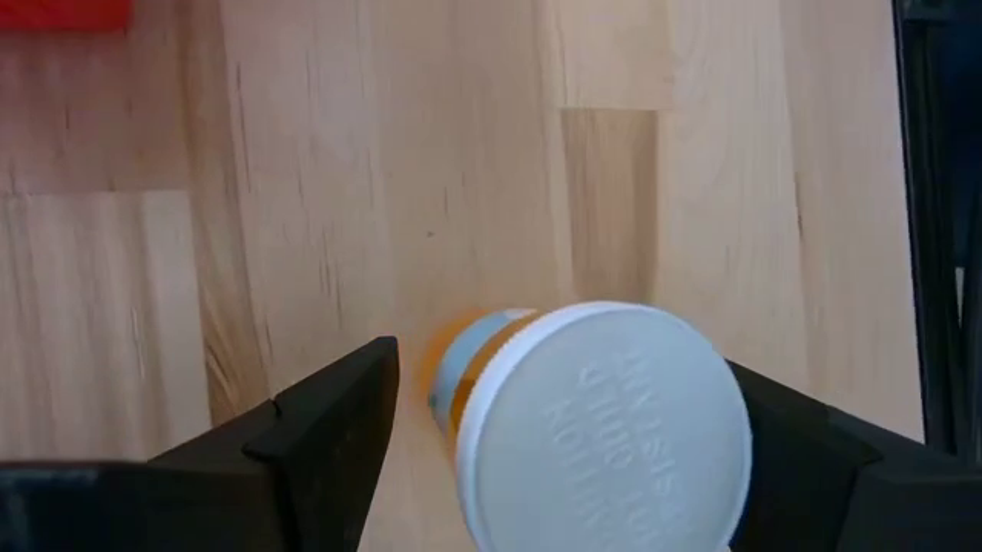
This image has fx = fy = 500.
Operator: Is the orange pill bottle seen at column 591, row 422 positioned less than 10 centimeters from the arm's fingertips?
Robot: yes
